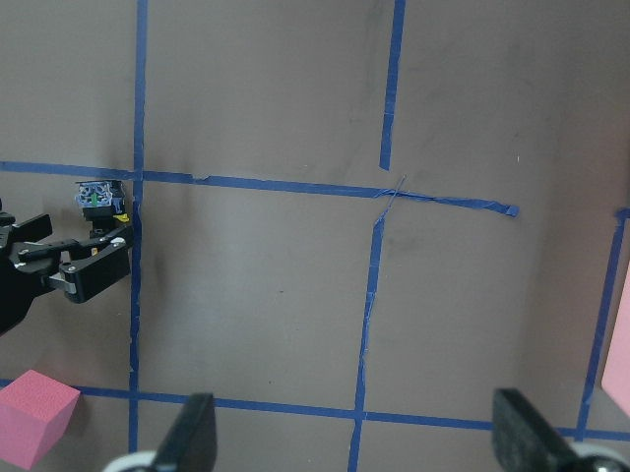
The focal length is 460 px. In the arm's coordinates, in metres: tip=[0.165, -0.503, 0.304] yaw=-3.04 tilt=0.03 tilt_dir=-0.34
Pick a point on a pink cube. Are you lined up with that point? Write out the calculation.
Pink cube: at (37, 403)
Spot straight below the gripper: (338, 266)
Error right in the image ≈ -0.300 m
Error up in the image ≈ -0.127 m
Image right, in the arm's axes = (cos(yaw), sin(yaw)) = (cos(-3.04), sin(-3.04)) = (-0.995, -0.101)
Image up, in the arm's axes = (-sin(yaw), cos(yaw)) = (0.101, -0.995)
Move = error right * image right + error up * image up = -0.300 * (-0.995, -0.101) + (-0.127) * (0.101, -0.995) = (0.286, 0.157) m
Goal = tip + move = (0.165, -0.503) + (0.286, 0.157) = (0.451, -0.346) m
Length of the move = sqrt(0.286^2 + 0.157^2) = 0.326 m
Lined up (within 0.02 m)? 0.326 >= 0.02, so no
